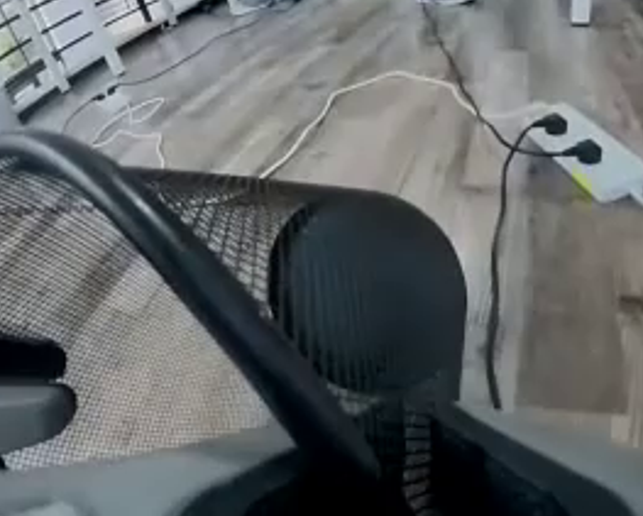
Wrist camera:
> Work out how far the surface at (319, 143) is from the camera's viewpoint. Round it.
Its depth is about 69 centimetres.
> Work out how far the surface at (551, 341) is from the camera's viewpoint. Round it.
Its depth is about 31 centimetres.
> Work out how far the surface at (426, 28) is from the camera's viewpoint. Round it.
Its depth is about 103 centimetres.
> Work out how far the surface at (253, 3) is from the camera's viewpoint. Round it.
Its depth is about 214 centimetres.
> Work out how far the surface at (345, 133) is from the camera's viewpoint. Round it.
Its depth is about 69 centimetres.
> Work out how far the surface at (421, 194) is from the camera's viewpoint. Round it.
Its depth is about 51 centimetres.
